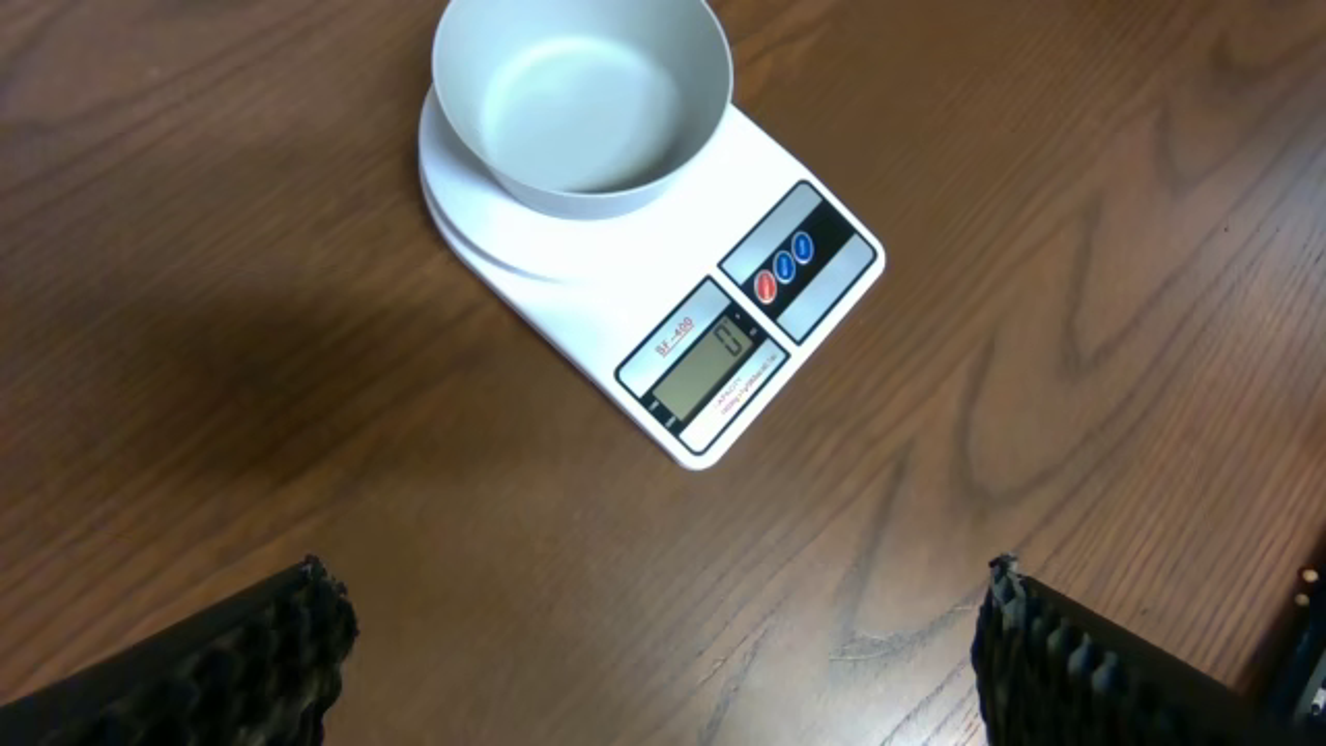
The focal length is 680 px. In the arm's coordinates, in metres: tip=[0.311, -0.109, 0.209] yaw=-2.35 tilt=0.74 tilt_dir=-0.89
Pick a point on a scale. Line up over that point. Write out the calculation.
Scale: pixel (688, 297)
Where the gripper would land: (615, 581)
Offset right in the image ≈ 0.030 m
Offset up in the image ≈ 0.128 m
Image right, in the arm's axes = (cos(yaw), sin(yaw)) = (cos(-2.35), sin(-2.35)) = (-0.703, -0.711)
Image up, in the arm's axes = (-sin(yaw), cos(yaw)) = (0.711, -0.703)
Move = offset right · image right + offset up · image up = 0.030 · (-0.703, -0.711) + 0.128 · (0.711, -0.703) = (0.070, -0.111) m
Goal = tip + move = (0.311, -0.109) + (0.070, -0.111) = (0.381, -0.220) m
Length of the move = √(0.070² + (-0.111)²) = 0.131 m
Lined up already (within 0.02 m)? 0.131 ≥ 0.02, so no
